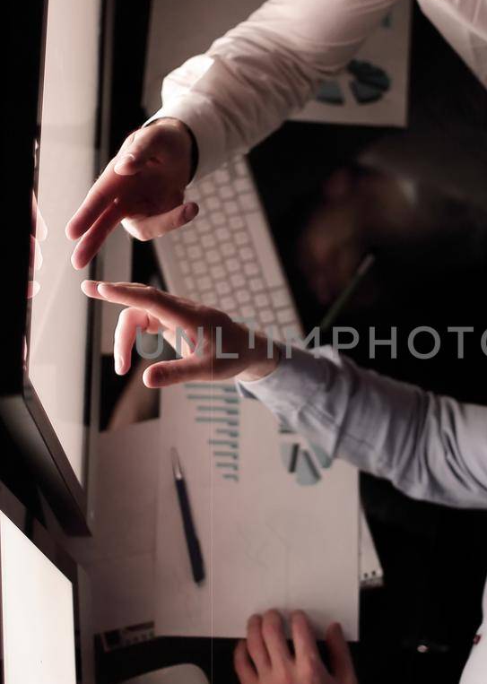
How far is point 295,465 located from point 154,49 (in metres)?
0.60

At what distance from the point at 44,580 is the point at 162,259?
520 millimetres

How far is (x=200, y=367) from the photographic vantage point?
114 centimetres

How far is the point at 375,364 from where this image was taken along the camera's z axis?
135 cm

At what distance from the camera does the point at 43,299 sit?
89cm

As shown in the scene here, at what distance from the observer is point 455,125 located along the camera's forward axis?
1.43 meters

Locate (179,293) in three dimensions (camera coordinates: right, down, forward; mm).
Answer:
(-81, -62, 1310)

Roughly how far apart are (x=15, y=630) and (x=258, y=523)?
40cm

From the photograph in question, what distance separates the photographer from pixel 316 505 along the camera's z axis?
125 centimetres

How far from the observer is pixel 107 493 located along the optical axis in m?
1.24

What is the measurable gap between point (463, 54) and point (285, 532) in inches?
27.0

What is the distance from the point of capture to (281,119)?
1.29 meters

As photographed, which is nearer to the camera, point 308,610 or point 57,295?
point 57,295

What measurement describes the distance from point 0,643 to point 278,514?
441 millimetres

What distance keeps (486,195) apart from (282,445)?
47 centimetres

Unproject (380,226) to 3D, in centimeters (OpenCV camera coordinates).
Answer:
(19, -16, 139)

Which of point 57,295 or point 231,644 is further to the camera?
point 231,644

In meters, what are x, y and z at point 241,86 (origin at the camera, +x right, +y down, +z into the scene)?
(0.00, -0.31, 1.22)

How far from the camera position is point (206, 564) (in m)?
1.22

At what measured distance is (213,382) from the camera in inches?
47.6
